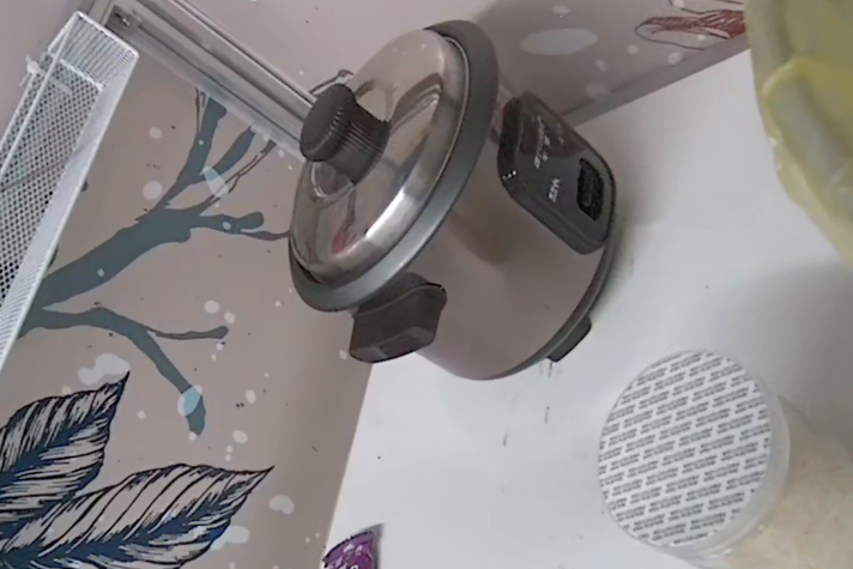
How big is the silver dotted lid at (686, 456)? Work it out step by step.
Actual size ≈ 8.0 cm
Edges: (631, 535), (747, 372)
Size in pixels = √((747 - 631)² + (535 - 372)²) = 200 px
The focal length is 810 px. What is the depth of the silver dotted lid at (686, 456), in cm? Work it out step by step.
Depth = focal length · actual size / size in pixels = 810 · 8.0 / 200 = 32.4 cm
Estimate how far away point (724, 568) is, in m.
0.355
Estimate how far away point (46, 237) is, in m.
0.590
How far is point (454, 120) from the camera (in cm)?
48.2
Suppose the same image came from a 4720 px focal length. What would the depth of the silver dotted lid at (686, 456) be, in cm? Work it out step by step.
Depth = focal length · actual size / size in pixels = 4720 · 8.0 / 200 = 188.8 cm
